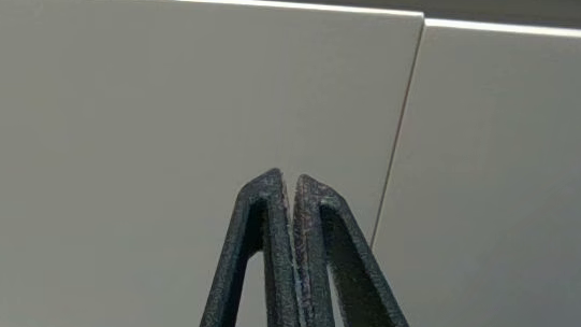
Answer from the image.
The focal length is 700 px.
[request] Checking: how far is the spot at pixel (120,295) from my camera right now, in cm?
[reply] Approx. 32.5 centimetres
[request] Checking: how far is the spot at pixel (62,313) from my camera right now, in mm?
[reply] Approx. 337 millimetres
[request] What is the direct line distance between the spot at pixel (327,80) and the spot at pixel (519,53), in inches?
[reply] Approx. 2.5 inches
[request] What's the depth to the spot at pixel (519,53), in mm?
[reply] Approx. 242 millimetres
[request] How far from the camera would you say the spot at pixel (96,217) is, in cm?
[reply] Approx. 29.2 centimetres
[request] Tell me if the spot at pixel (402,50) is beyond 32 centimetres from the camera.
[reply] No
